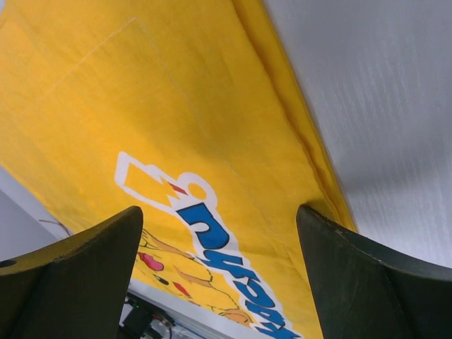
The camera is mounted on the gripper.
- In 3D, how far are the fingertips from the fabric at pixel <160, 106>?
a: 6 centimetres
b: 2 centimetres
c: 3 centimetres
- a: 6 centimetres
